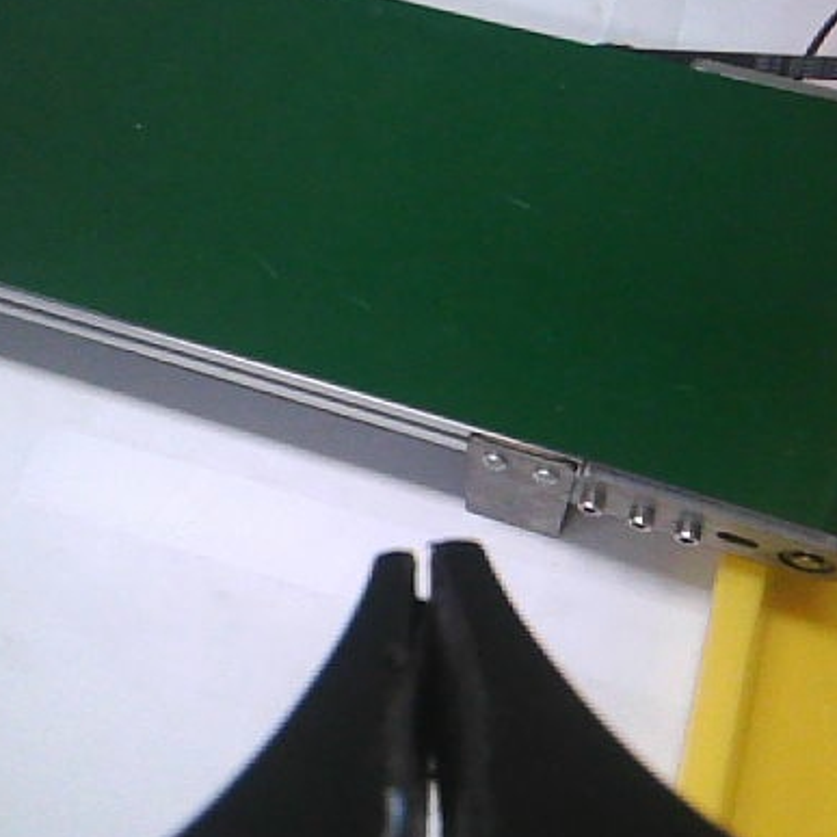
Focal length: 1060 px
EE vertical move in image to aim at the yellow tray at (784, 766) = down
TCP advance needed to reach the yellow tray = 16.9 cm
